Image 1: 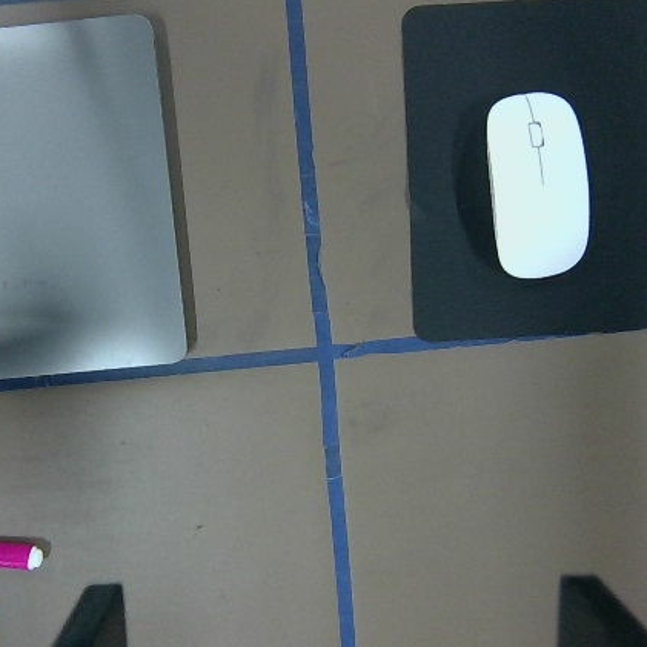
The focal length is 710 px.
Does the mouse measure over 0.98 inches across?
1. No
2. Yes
2
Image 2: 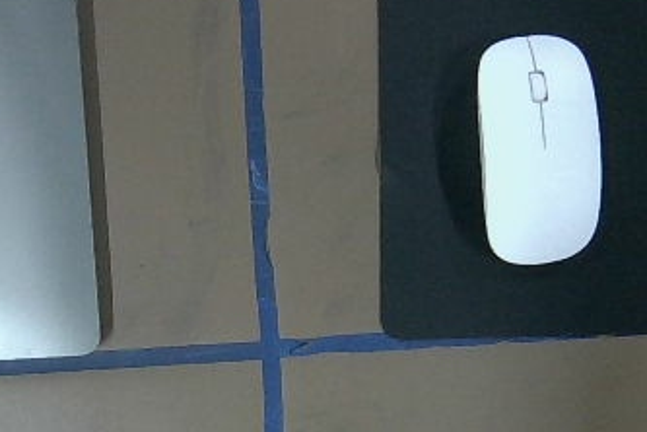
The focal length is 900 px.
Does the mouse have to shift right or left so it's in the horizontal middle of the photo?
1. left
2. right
1
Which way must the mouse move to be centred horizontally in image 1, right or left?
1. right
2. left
2
